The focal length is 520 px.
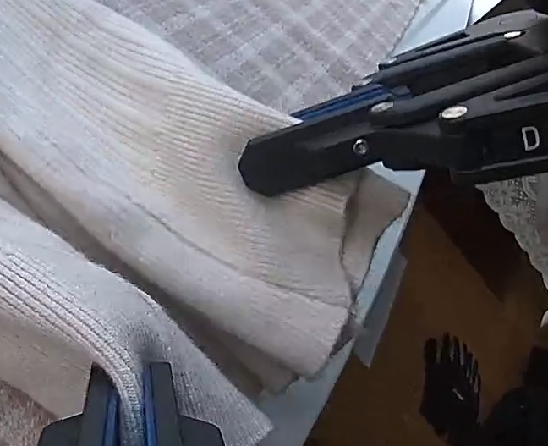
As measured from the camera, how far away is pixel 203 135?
156mm

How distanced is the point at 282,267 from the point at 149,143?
0.06 meters

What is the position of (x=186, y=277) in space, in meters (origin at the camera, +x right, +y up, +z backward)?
(-0.024, -0.015, -0.144)

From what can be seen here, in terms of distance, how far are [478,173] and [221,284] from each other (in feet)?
0.28

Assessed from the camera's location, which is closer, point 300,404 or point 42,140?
point 42,140

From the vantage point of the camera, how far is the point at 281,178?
6.18 inches

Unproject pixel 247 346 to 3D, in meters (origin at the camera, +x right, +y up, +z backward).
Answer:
(-0.007, -0.037, -0.155)

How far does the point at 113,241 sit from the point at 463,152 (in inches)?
4.15

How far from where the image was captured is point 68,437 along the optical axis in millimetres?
77

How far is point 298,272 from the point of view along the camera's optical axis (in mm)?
157

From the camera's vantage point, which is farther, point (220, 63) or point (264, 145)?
point (220, 63)

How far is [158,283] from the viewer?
0.14 meters

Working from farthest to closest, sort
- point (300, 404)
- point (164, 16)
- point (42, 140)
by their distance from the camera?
point (164, 16)
point (300, 404)
point (42, 140)

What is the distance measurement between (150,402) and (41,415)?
4.6 cm

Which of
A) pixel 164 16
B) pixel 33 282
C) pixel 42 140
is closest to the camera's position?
pixel 33 282

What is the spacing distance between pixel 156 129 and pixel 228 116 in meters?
0.02

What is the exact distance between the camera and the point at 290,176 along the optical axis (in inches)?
6.19

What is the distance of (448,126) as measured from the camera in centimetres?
14.9

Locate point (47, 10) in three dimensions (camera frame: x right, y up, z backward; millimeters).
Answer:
(-77, 78, -162)

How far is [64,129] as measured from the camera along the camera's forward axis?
14.4 centimetres

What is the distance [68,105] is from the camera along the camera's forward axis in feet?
0.49
